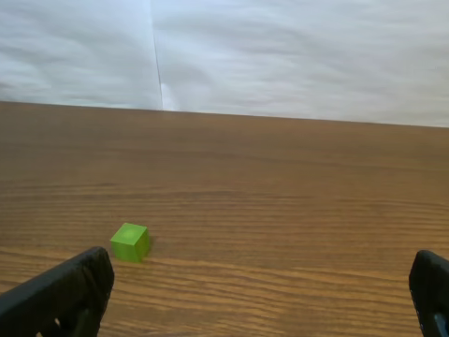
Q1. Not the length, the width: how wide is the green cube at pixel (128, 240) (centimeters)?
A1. Roughly 3.7 cm

